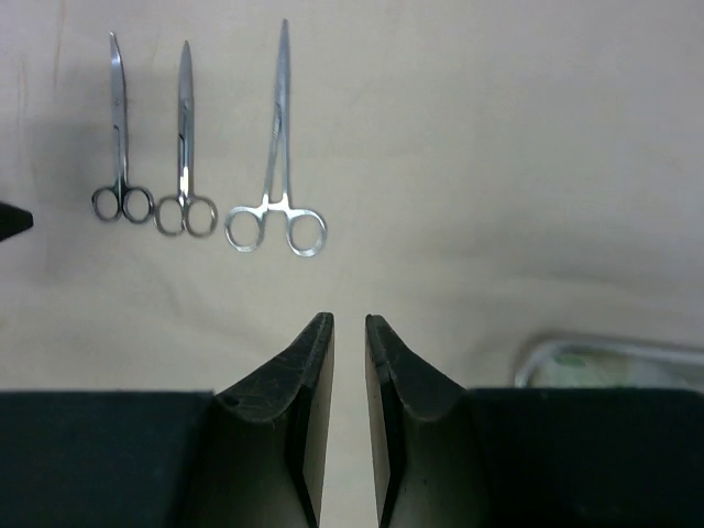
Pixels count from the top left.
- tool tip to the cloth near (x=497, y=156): 18.1 centimeters.
